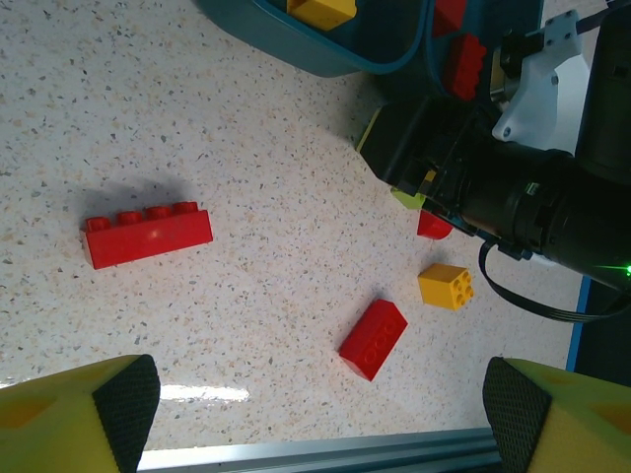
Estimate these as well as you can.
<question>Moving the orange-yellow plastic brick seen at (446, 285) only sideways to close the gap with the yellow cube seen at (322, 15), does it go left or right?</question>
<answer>left</answer>
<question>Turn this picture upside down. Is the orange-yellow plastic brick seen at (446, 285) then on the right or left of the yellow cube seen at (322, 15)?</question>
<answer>left</answer>
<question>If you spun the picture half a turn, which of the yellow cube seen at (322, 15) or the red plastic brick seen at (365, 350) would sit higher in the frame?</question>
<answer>the red plastic brick</answer>
